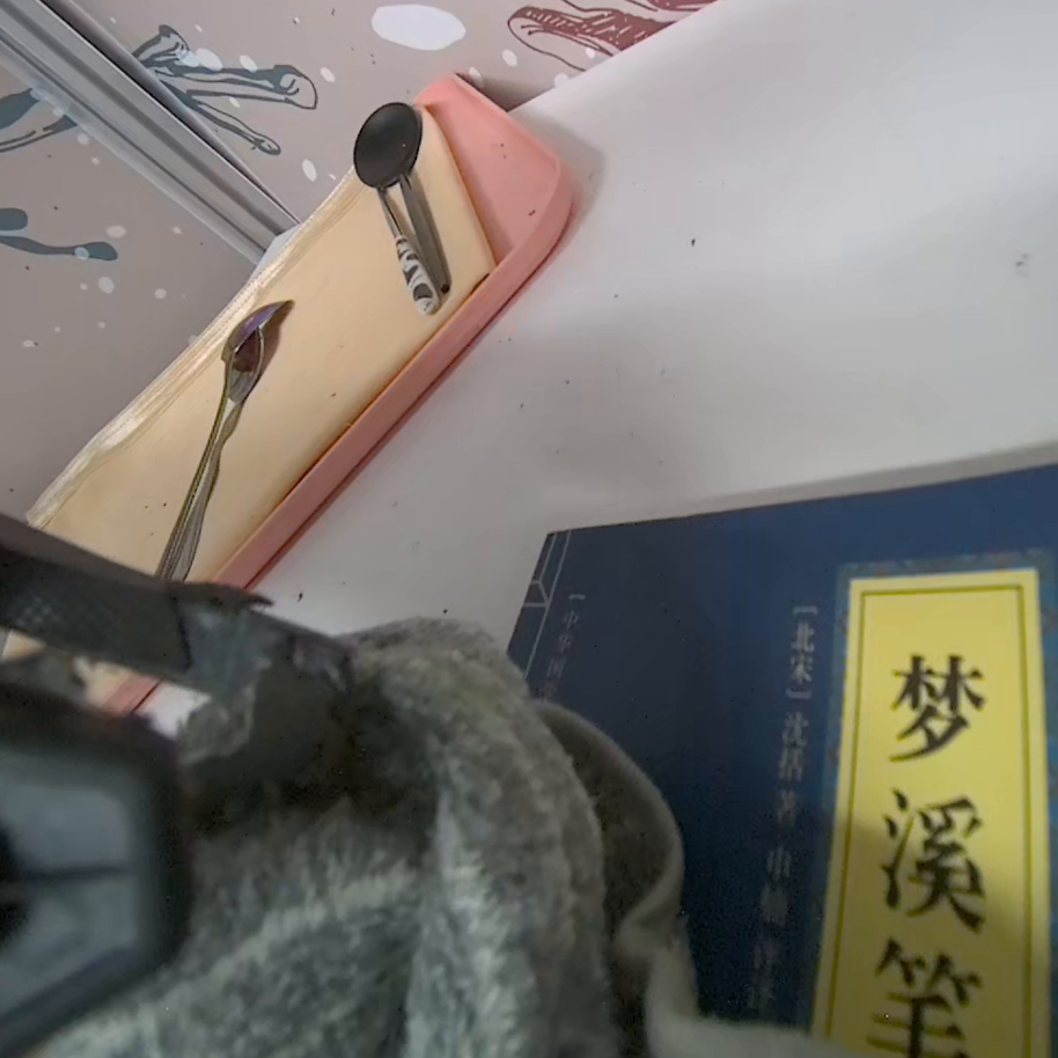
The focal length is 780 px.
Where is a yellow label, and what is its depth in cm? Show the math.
Position in the image: (924, 835)
Edges: (831, 852), (1049, 852)
Size in the image = 1049 - 831 = 218 px
Physical size ≈ 2.5 cm
Distance = focal length × physical size / size in the image = 780 × 2.5 / 218 = 8.9 cm
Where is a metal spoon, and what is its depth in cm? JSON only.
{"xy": [252, 343], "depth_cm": 41.2}
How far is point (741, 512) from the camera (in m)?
0.142
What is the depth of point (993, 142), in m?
0.171
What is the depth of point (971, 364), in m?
0.140
